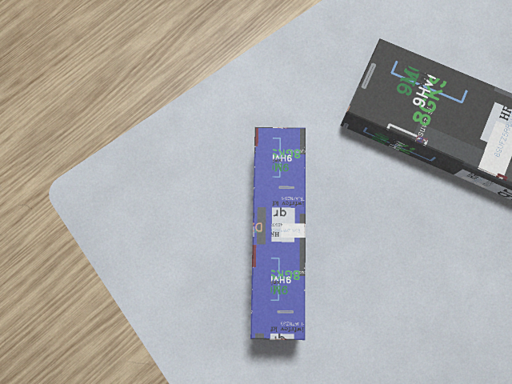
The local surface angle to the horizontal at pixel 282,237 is 0°.
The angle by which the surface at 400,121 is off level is 0°.
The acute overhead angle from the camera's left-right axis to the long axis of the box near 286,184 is 89°.
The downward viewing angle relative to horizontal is 79°.
